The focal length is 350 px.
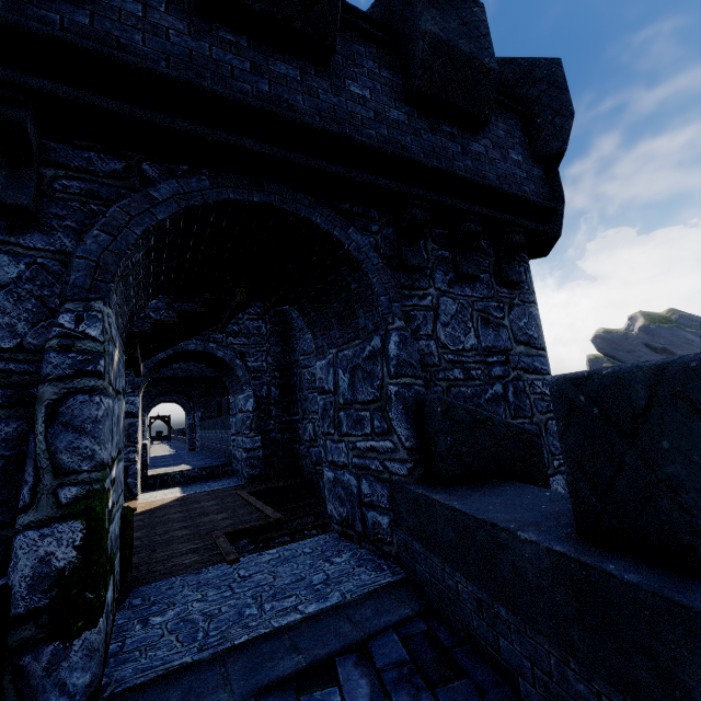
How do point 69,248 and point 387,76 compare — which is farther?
point 387,76

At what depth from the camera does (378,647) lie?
9.18 feet

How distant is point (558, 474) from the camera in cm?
539

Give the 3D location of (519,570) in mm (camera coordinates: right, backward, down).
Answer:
(1034, -2143, 1342)

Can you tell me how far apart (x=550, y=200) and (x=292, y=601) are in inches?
271

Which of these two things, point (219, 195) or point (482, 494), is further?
point (219, 195)

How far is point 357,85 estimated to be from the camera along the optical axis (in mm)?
4250

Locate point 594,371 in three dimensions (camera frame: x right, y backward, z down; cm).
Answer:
(133, -191, 12)

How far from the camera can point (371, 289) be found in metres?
4.34

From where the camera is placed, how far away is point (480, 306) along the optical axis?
5293mm

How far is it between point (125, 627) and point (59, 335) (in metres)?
2.88

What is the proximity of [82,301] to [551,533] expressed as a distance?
3732mm

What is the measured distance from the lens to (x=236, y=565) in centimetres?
460

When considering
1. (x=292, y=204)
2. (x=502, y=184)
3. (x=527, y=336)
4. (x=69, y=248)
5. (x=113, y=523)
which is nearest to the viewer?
(x=69, y=248)

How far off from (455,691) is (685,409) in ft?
7.50

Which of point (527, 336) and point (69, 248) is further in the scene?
point (527, 336)

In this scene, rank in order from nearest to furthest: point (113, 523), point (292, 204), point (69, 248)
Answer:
point (69, 248) → point (113, 523) → point (292, 204)

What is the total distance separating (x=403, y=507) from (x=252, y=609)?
5.88 feet

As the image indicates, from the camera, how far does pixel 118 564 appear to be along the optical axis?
12.4 ft

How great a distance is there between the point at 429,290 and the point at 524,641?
375cm

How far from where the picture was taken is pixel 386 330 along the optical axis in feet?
14.1

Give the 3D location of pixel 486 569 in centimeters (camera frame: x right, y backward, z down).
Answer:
(96, -246, 153)

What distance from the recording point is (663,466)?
158cm
